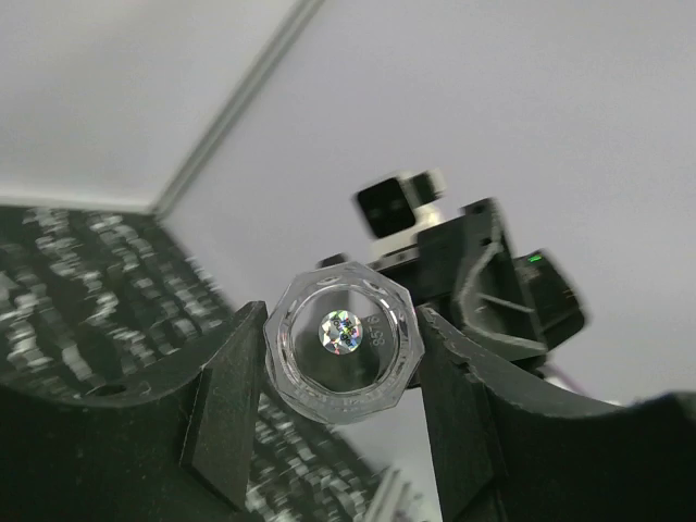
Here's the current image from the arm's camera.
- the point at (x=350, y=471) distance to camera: 72.1 cm
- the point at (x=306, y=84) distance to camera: 81.7 cm
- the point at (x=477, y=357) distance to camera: 9.8 cm
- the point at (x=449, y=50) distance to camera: 72.7 cm
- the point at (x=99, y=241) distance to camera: 71.3 cm
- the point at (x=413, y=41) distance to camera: 74.5 cm
